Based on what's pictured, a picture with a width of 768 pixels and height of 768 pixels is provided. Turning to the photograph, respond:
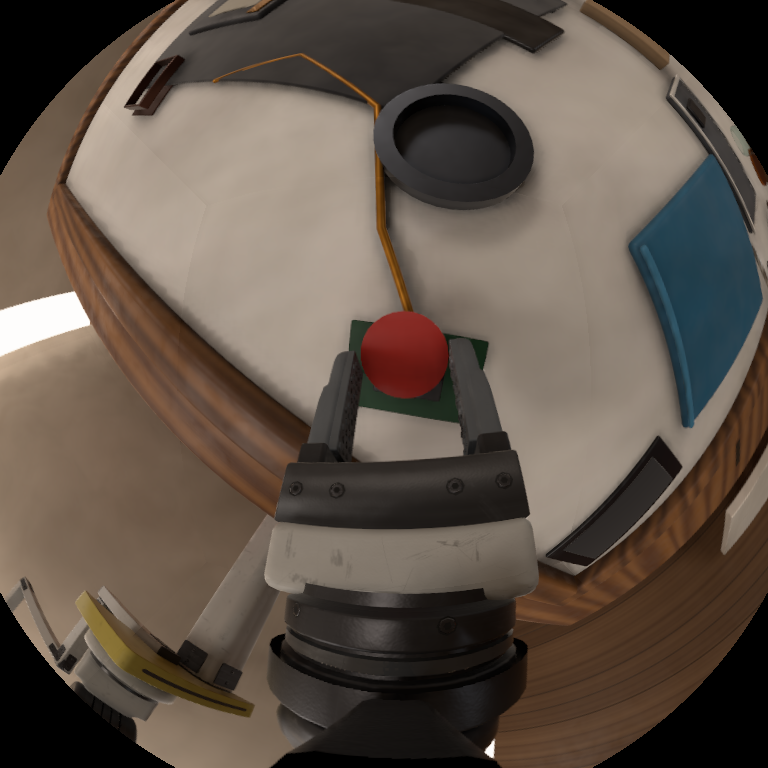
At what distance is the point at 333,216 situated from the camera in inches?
5.75

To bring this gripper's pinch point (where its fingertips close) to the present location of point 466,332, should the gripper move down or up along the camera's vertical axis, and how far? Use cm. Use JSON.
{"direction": "up", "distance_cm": 1.9}

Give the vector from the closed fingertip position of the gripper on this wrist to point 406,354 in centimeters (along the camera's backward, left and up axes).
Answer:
(0.1, -0.1, 0.1)

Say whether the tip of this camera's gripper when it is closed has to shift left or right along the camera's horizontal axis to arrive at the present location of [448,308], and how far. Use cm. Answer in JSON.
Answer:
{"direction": "right", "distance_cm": 3.0}

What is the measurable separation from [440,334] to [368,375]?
1.65 inches

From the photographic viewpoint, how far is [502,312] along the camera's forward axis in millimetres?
151

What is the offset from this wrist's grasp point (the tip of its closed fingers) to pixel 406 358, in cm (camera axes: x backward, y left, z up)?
(0.0, -0.1, -0.1)

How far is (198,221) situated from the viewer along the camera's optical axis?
0.156 m

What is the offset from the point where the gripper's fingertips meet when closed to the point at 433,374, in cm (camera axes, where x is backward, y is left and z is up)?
(0.1, -1.5, -0.9)

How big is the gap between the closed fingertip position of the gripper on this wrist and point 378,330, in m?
0.018

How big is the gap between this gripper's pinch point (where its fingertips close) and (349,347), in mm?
54

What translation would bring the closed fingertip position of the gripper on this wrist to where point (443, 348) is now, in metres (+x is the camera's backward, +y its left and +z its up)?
(0.005, -0.019, 0.004)

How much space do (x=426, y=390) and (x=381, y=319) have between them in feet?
0.137

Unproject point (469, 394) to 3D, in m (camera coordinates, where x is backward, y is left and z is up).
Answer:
(-0.095, -0.032, -0.004)

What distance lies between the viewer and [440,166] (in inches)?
4.82

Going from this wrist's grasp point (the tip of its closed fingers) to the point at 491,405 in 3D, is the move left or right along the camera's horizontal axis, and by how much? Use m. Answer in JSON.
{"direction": "right", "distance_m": 0.029}

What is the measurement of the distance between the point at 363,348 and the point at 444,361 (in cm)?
4.1

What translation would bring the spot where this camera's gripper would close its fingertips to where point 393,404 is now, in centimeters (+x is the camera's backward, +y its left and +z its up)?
(-5.0, 0.3, -2.7)

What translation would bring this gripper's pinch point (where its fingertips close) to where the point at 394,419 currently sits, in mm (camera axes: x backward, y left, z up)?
(-58, 2, -39)

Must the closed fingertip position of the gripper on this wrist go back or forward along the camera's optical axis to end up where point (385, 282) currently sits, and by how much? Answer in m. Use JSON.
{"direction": "forward", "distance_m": 0.027}
